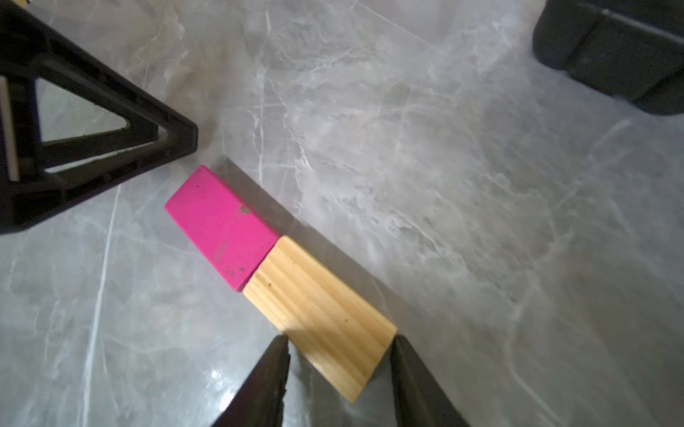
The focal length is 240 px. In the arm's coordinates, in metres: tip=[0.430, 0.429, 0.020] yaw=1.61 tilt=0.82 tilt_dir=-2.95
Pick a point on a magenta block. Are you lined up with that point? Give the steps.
Magenta block: at (221, 225)
Where the gripper would land if lowered straight down: (341, 349)
Offset right in the image ≈ -0.055 m
Offset up in the image ≈ 0.048 m
Image right, in the arm's axes = (cos(yaw), sin(yaw)) = (cos(1.61), sin(1.61)) = (-0.039, 0.999)
Image up, in the arm's axes = (-sin(yaw), cos(yaw)) = (-0.999, -0.039)
Move = offset right · image right + offset up · image up = -0.055 · (-0.039, 0.999) + 0.048 · (-0.999, -0.039) = (-0.046, -0.057) m
Goal = tip + move = (0.430, 0.429) + (-0.046, -0.057) = (0.384, 0.372) m
Distance to move = √((-0.046)² + (-0.057)²) = 0.073 m
Lined up (within 0.02 m)? 0.073 ≥ 0.02, so no
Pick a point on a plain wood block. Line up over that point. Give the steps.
Plain wood block: at (321, 310)
Where the gripper would land if lowered straight down: (341, 349)
Offset right in the image ≈ -0.006 m
Offset up in the image ≈ 0.014 m
Image right, in the arm's axes = (cos(yaw), sin(yaw)) = (cos(1.61), sin(1.61)) = (-0.039, 0.999)
Image up, in the arm's axes = (-sin(yaw), cos(yaw)) = (-0.999, -0.039)
Move = offset right · image right + offset up · image up = -0.006 · (-0.039, 0.999) + 0.014 · (-0.999, -0.039) = (-0.014, -0.007) m
Goal = tip + move = (0.430, 0.429) + (-0.014, -0.007) = (0.416, 0.422) m
Distance to move = √((-0.014)² + (-0.007)²) = 0.016 m
Already lined up (within 0.02 m)? 0.016 < 0.02, so yes
